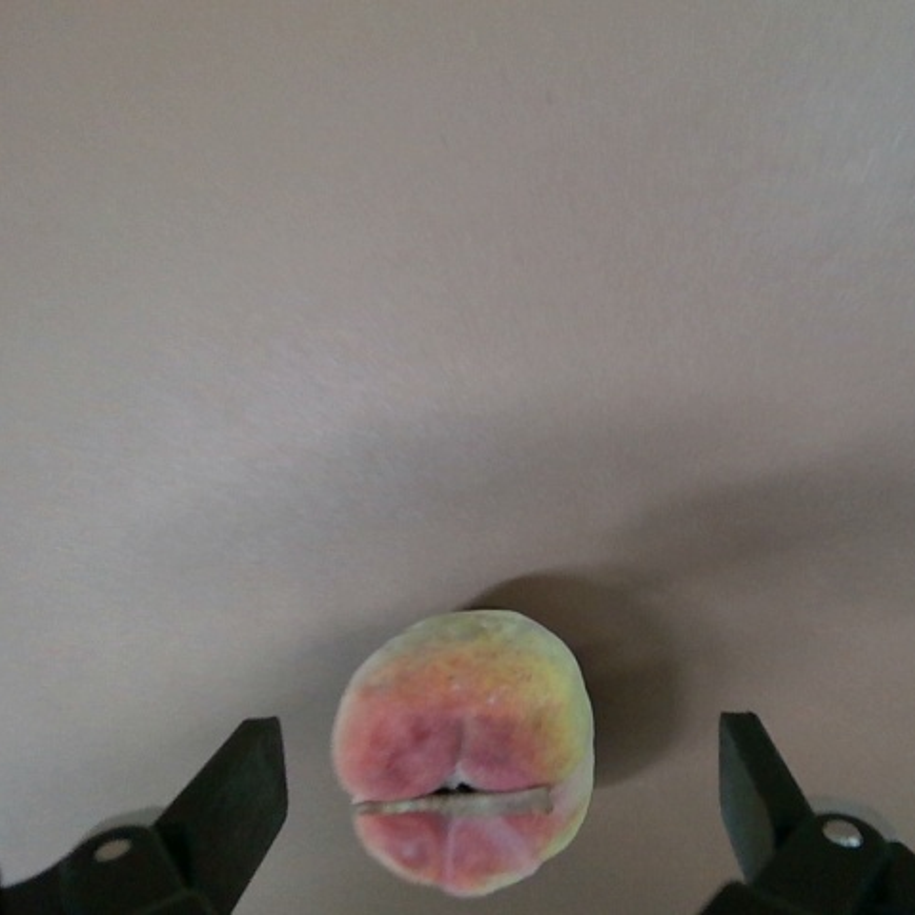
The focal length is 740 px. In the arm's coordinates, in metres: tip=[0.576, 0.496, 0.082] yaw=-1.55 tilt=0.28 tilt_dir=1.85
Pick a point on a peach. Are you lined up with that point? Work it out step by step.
Peach: pixel (462, 752)
Spot straight below the gripper: (580, 601)
Gap right in the image ≈ -0.018 m
Gap up in the image ≈ -0.022 m
Image right, in the arm's axes = (cos(yaw), sin(yaw)) = (cos(-1.55), sin(-1.55)) = (0.021, -1.000)
Image up, in the arm's axes = (-sin(yaw), cos(yaw)) = (1.000, 0.021)
Move = gap right * image right + gap up * image up = -0.018 * (0.021, -1.000) + (-0.022) * (1.000, 0.021) = (-0.022, 0.018) m
New position = tip + move = (0.576, 0.496) + (-0.022, 0.018) = (0.554, 0.514) m
Length of the move = sqrt((-0.022)^2 + 0.018^2) = 0.028 m
Lined up (within 0.02 m)? 0.028 >= 0.02, so no
